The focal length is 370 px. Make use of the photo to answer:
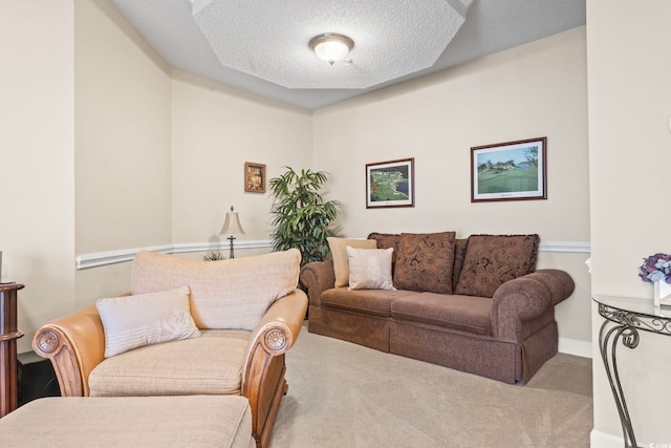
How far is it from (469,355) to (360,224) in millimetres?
2192

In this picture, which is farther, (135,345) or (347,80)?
(347,80)

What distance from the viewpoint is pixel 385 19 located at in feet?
8.05

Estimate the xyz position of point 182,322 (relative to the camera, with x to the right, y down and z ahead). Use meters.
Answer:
(-0.82, 0.53, 1.97)

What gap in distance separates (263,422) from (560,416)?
161 cm

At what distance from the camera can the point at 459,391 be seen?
7.70 feet

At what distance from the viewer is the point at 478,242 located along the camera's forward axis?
3.26 metres

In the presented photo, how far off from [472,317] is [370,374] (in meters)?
0.83

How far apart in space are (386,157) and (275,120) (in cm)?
151

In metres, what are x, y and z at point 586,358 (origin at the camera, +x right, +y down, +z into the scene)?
(1.97, 1.05, 2.88)

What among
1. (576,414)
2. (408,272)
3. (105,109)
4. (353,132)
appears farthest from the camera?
(353,132)

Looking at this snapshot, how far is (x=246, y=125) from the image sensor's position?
434 cm

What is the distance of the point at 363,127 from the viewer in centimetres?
447

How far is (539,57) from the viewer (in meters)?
3.17

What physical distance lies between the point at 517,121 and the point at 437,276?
5.14ft

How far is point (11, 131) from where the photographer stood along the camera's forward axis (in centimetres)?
220

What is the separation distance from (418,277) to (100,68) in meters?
3.02

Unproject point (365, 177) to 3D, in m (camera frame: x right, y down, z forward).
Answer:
(0.36, -0.56, 4.45)

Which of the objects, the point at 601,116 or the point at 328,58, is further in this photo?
the point at 328,58

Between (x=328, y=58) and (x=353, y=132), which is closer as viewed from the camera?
(x=328, y=58)

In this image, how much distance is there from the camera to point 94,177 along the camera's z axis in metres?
2.58

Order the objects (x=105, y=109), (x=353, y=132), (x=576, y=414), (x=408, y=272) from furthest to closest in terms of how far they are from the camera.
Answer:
1. (x=353, y=132)
2. (x=408, y=272)
3. (x=105, y=109)
4. (x=576, y=414)

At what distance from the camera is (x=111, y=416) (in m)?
1.23
